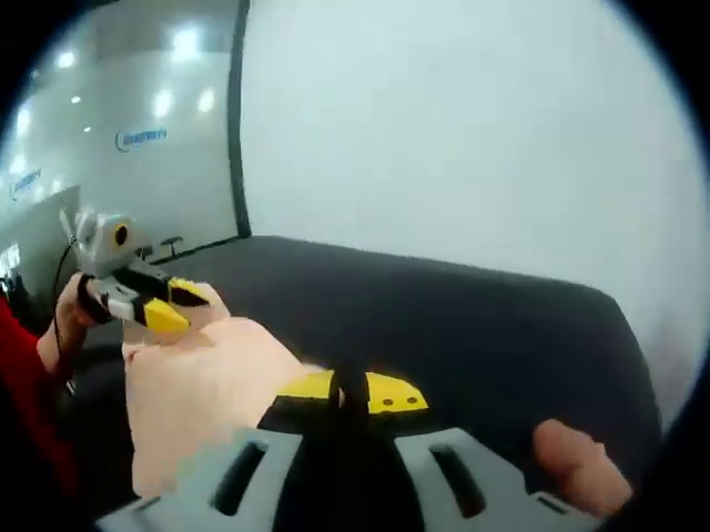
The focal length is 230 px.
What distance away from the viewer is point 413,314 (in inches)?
11.38

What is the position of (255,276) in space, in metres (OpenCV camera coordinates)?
(-0.210, 0.024, 0.471)

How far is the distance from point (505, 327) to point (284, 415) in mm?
261

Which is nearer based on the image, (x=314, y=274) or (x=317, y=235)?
(x=314, y=274)

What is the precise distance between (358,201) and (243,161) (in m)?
0.67

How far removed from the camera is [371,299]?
1.110 ft

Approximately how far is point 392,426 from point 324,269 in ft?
1.39

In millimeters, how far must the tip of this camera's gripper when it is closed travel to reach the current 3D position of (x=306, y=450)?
79

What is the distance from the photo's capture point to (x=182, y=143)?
2.283 feet

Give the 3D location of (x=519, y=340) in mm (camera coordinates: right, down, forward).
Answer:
(182, 83, 201)

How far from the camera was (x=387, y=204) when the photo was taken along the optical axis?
532 mm

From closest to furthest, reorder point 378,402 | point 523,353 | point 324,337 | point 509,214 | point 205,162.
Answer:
point 378,402, point 523,353, point 324,337, point 509,214, point 205,162

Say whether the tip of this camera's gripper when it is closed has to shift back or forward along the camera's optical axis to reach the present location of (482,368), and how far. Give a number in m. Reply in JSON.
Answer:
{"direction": "forward", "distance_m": 0.051}

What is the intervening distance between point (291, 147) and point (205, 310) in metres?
0.62

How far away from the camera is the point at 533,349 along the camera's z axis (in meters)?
0.18

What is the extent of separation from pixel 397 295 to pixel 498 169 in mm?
303

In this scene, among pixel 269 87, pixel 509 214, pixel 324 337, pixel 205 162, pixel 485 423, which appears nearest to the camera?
pixel 485 423

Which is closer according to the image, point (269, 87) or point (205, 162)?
point (269, 87)

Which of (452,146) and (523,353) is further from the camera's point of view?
(452,146)

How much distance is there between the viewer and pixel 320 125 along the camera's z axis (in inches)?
22.72

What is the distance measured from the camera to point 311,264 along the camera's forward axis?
52.3 cm

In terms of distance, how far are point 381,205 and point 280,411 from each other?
0.52 m

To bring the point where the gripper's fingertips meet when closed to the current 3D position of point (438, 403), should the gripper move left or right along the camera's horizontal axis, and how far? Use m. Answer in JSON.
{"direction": "right", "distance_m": 0.055}

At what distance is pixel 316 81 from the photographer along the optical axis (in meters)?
0.53

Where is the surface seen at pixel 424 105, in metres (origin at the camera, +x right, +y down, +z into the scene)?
(0.147, -0.334, 0.390)

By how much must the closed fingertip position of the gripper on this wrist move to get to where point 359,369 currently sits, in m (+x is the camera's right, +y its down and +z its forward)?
(-0.006, 0.041, 0.074)

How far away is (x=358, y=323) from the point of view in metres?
0.28
